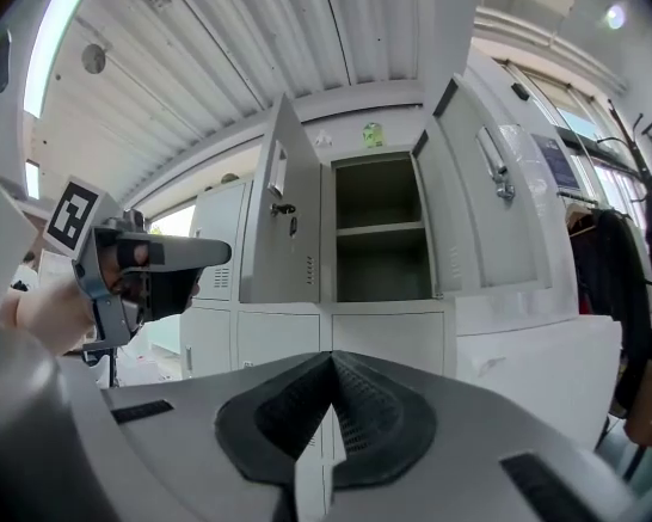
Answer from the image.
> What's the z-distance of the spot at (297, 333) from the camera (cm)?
43.6 cm
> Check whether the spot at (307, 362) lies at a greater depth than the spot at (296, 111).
No
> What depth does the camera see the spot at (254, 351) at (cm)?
45.8 cm
